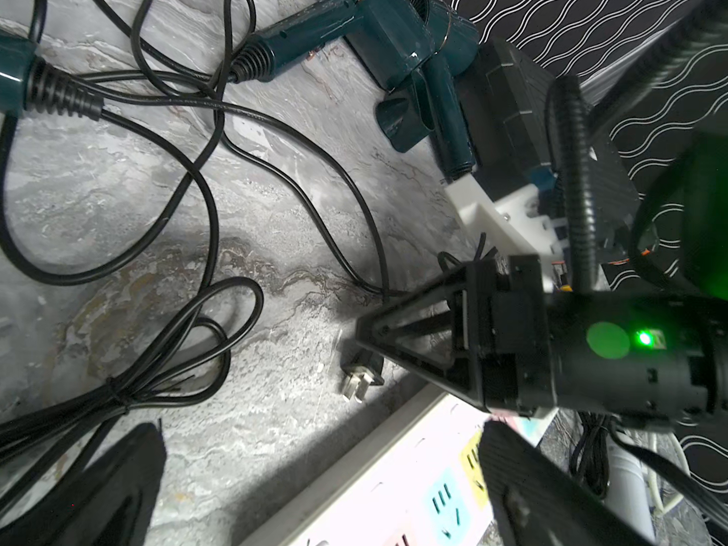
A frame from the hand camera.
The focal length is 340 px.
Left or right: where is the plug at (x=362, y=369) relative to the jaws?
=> Going by the photo, right.
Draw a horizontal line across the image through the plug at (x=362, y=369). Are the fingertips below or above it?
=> In the image, the fingertips are below the plug at (x=362, y=369).
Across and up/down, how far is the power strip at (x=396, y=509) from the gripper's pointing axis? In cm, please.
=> The gripper should go 3.9 cm right and 10.8 cm down.
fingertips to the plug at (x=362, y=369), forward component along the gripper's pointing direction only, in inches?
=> About 4.1 in, forward only.
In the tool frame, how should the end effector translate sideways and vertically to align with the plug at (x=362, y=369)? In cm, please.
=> Aligning the claw with the plug at (x=362, y=369) in the end effector's frame takes 2.6 cm right and 7.8 cm down.
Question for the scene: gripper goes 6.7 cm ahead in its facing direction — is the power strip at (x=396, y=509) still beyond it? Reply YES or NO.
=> NO
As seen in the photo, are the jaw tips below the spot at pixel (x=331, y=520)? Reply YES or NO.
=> NO.
